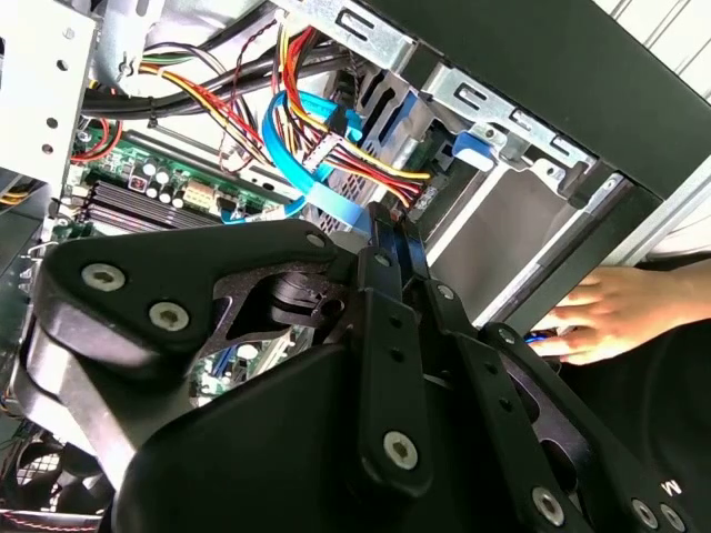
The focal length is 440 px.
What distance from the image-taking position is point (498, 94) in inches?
6.06

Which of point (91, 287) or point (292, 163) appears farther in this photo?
point (292, 163)

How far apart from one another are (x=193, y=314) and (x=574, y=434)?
0.276ft

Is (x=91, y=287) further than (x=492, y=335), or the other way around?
(x=492, y=335)

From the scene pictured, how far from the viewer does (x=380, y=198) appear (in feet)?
0.650

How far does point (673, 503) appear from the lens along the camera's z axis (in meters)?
0.086

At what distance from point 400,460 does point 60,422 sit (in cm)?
6.3

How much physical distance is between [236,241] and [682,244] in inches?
20.87

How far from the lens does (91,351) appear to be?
68mm

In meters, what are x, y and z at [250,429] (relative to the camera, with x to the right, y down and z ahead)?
(-0.015, 0.024, 0.065)

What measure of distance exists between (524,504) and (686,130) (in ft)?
0.560

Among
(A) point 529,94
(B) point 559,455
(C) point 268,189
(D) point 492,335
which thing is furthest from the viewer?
(C) point 268,189

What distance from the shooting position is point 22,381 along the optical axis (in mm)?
79

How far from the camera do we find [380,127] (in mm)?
223

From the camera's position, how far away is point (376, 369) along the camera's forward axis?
7.8cm

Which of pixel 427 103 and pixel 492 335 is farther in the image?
pixel 427 103

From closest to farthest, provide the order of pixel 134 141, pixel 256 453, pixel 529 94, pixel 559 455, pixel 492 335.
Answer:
pixel 256 453
pixel 559 455
pixel 492 335
pixel 529 94
pixel 134 141

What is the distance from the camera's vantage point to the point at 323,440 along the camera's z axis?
0.227ft

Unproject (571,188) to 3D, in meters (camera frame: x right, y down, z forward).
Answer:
(0.093, -0.033, 0.187)

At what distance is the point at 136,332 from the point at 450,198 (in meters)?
0.156

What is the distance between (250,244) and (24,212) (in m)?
0.317

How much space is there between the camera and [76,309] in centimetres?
6.5

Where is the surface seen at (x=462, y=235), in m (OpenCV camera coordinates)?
(0.075, -0.020, 0.302)
